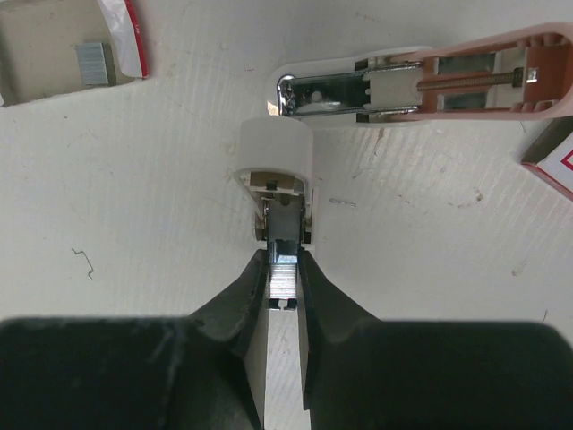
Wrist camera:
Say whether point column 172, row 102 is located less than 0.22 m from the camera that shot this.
Yep.
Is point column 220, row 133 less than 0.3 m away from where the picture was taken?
Yep.
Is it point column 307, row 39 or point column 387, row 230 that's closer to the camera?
Point column 307, row 39.
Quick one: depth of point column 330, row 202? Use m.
0.164 m.
